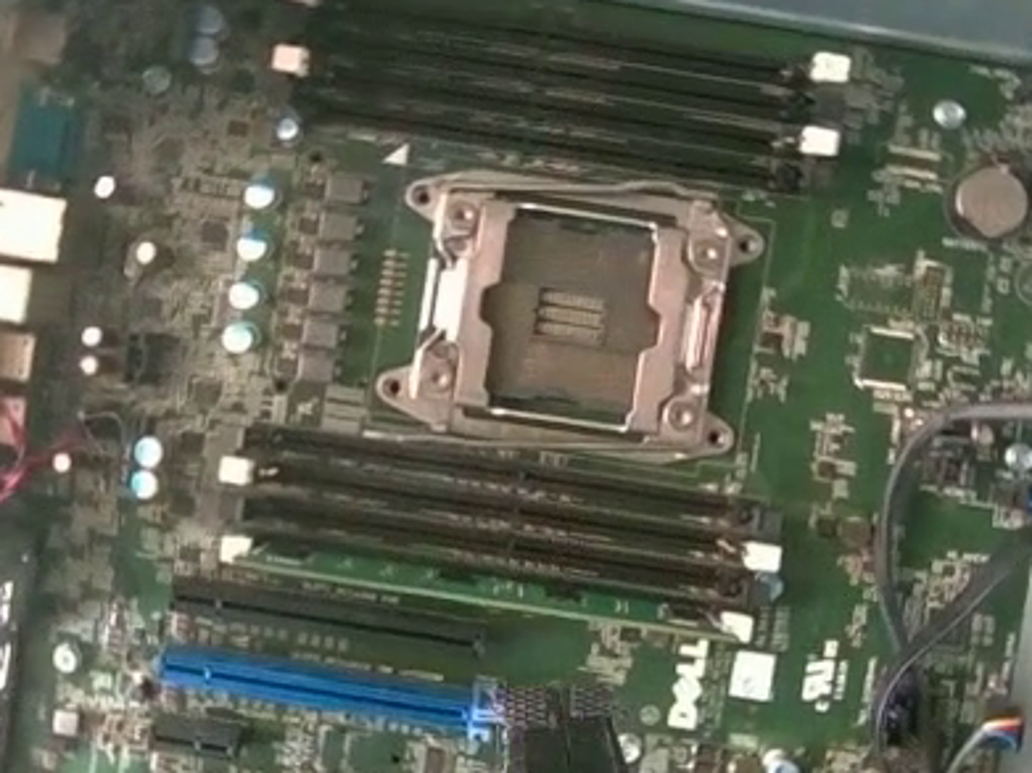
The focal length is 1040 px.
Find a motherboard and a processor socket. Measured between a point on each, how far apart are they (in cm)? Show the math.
Motherboard: at (502, 336), depth ≈ 30.0 cm
Processor socket: at (574, 296), depth ≈ 30.0 cm
Gap across the image ≈ 2.3 cm
Depth gap = 30.0 - 30.0 = 0.0 cm
Distance = √(gap across the image² + depth gap²) = √(2.3² + 0.0²) = 2.3 cm
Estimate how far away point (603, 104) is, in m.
0.300
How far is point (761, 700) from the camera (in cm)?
30.1
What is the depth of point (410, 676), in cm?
30.4
